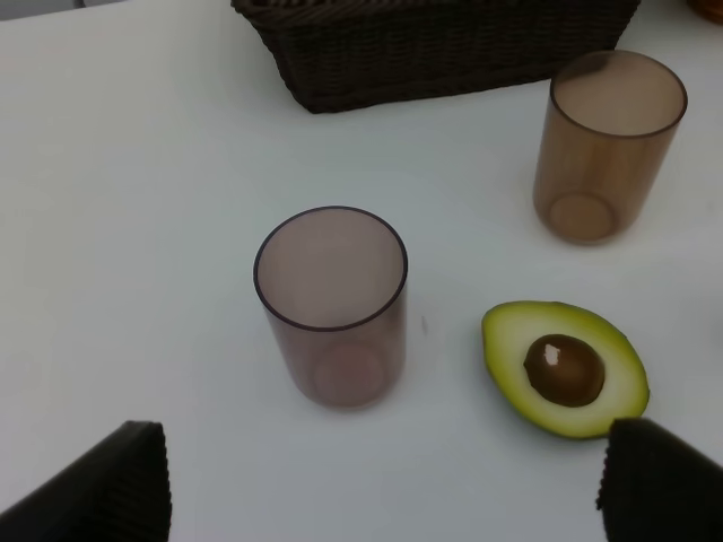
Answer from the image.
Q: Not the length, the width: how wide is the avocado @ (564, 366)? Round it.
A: It's about 8 centimetres across.
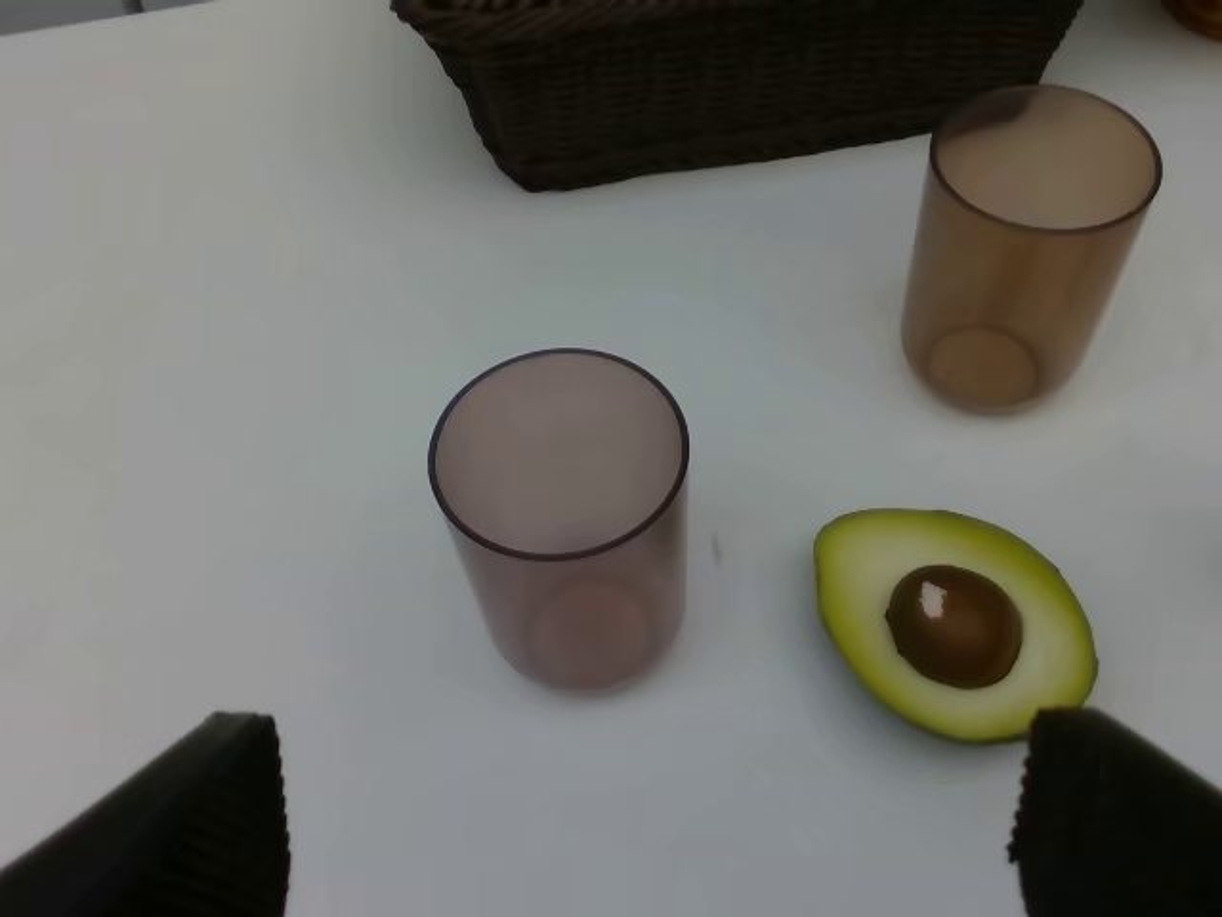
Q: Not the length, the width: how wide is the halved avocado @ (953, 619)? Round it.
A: It's about 8 centimetres across.
